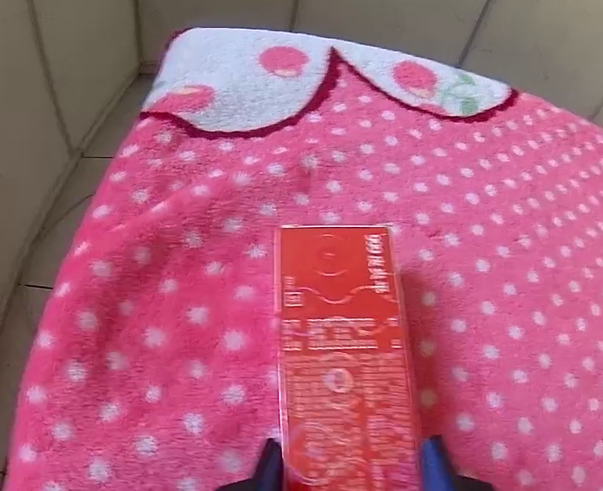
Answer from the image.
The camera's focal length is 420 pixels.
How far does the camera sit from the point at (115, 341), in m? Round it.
The point at (115, 341) appears at a camera distance of 0.14 m.

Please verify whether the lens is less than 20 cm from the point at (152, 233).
Yes.

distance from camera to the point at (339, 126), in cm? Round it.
The point at (339, 126) sits 22 cm from the camera.

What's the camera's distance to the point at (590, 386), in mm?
The estimated depth of the point at (590, 386) from the camera is 152 mm.

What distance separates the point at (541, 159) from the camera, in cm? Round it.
The point at (541, 159) appears at a camera distance of 24 cm.

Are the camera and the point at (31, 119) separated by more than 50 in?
No.

